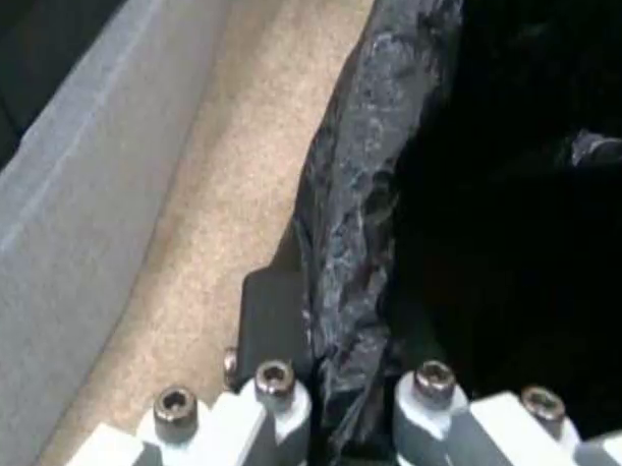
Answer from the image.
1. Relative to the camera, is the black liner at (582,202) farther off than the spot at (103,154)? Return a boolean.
False
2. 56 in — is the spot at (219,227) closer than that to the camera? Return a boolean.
True
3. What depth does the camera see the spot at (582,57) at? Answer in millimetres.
161 mm.
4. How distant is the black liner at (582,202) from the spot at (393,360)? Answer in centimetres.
12.7 cm.
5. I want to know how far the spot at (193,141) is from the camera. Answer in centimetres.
67.0 cm.
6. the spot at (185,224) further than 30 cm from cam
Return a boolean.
True
